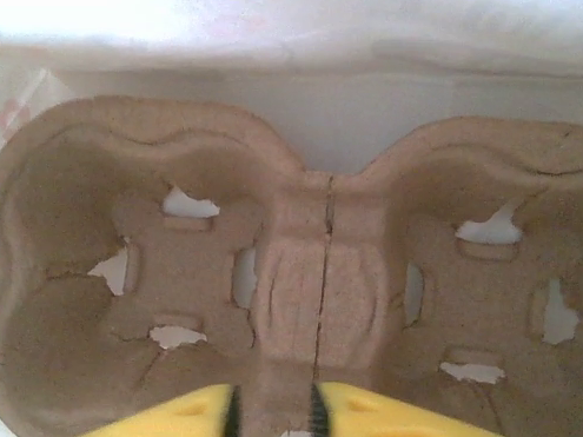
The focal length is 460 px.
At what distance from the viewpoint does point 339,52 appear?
0.154 metres

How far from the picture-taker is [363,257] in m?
0.129

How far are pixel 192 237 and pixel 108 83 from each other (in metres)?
0.065

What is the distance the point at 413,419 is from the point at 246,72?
12.6 centimetres

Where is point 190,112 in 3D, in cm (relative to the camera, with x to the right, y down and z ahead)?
(-3.0, -3.1, 13.3)

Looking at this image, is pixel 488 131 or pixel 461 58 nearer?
pixel 488 131

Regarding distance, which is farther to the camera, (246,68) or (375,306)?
(246,68)

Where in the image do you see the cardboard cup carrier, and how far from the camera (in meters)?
(185, 265), 0.180 meters

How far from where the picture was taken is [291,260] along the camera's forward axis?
0.427 feet

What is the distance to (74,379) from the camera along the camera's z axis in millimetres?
149

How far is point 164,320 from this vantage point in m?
0.183

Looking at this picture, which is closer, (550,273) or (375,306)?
(375,306)

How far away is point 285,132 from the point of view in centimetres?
16.5

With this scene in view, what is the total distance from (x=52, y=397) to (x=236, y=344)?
0.067 m

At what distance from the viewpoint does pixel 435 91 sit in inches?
6.14

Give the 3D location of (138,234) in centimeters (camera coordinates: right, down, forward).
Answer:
(-6.0, 0.6, 17.8)

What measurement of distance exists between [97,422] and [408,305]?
0.113 meters

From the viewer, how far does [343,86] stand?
15.9 cm
